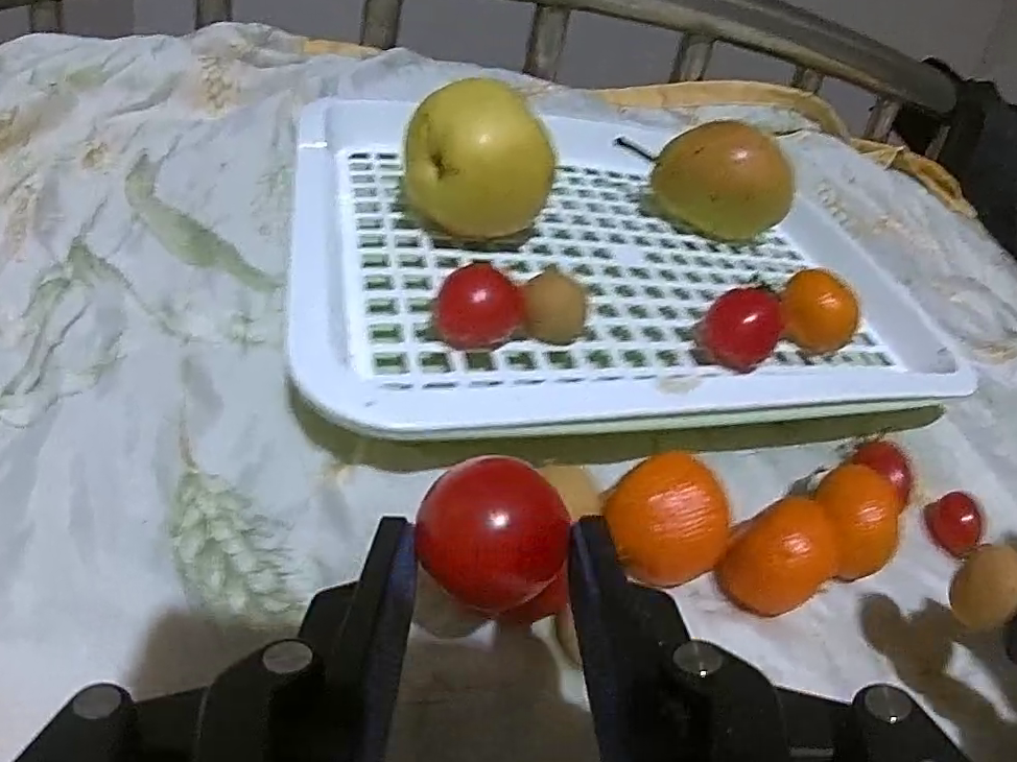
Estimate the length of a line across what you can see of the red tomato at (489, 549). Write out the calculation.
Real size ≈ 3.1 cm
Edge pixels: (482, 617), (500, 457)
Size in the image = √((500 - 482)² + (617 - 457)²) = 161 px
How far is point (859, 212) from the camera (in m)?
0.46
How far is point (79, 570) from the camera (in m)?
0.14
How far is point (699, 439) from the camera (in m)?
0.23
